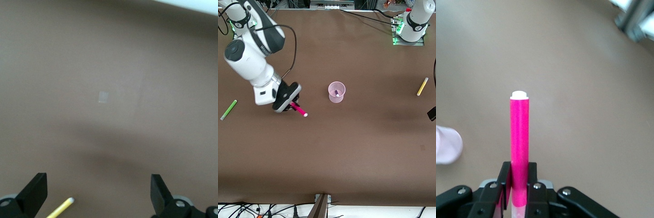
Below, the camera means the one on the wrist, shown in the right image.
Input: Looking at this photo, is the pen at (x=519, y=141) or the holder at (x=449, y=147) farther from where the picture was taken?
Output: the holder
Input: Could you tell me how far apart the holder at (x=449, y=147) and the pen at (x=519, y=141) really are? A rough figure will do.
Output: ~31 centimeters
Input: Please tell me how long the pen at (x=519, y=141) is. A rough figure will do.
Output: ~9 centimeters
